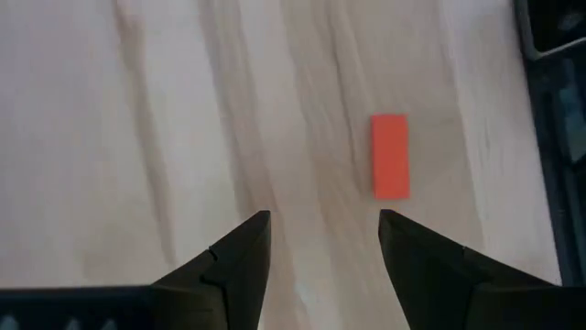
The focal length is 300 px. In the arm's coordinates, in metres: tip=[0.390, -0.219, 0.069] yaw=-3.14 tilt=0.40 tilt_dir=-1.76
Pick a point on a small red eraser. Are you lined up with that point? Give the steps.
Small red eraser: at (389, 124)
Going straight down, the gripper lands at: (304, 206)
Error right in the image ≈ 0.048 m
Error up in the image ≈ 0.046 m
Image right, in the arm's axes = (cos(yaw), sin(yaw)) = (cos(-3.14), sin(-3.14)) = (-1.000, -0.002)
Image up, in the arm's axes = (-sin(yaw), cos(yaw)) = (0.002, -1.000)
Move = error right × image right + error up × image up = 0.048 × (-1.000, -0.002) + 0.046 × (0.002, -1.000) = (-0.048, -0.046) m
New position = tip + move = (0.390, -0.219) + (-0.048, -0.046) = (0.342, -0.265) m
Distance to move = √((-0.048)² + (-0.046)²) = 0.066 m
Lined up (within 0.02 m)? 0.066 ≥ 0.02, so no
